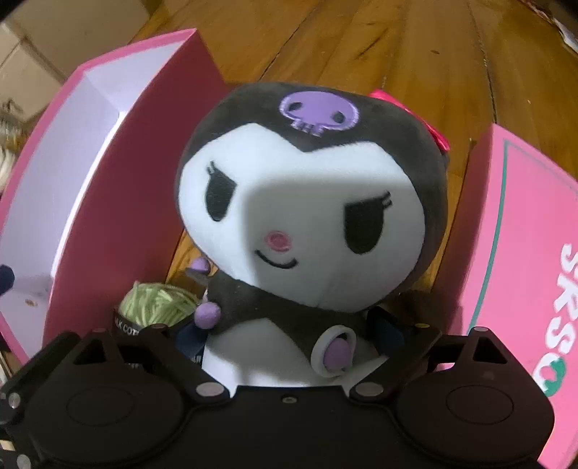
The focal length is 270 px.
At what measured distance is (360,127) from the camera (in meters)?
0.073

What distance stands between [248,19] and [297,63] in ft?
0.592

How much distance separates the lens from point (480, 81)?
0.801 feet

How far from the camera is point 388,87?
253 mm

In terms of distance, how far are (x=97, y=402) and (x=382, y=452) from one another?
0.063 meters

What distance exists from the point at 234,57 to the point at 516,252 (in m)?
0.387

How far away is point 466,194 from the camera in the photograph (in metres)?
0.197

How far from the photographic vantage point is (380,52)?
0.885ft

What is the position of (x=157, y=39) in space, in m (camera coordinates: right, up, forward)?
(-0.121, 0.195, 0.170)

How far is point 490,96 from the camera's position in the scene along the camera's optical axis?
0.237m

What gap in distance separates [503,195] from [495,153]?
37mm

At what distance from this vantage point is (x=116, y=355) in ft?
0.206

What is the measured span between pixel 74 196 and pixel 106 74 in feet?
0.497

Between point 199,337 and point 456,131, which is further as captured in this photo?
point 456,131

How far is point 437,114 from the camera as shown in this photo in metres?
0.238

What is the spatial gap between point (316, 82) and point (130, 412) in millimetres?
325

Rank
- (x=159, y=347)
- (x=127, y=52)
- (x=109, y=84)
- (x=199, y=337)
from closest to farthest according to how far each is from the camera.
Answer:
(x=159, y=347) → (x=199, y=337) → (x=127, y=52) → (x=109, y=84)

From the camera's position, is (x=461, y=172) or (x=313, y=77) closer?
(x=461, y=172)

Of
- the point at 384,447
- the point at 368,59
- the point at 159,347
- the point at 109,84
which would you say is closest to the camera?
the point at 384,447

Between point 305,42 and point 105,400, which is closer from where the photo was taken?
point 105,400

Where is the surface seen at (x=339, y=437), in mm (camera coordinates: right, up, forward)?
(10, -36, 43)

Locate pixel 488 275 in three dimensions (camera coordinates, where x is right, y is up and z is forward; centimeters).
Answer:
(13.1, -1.6, 14.1)

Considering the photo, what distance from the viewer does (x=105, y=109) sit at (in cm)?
24.7
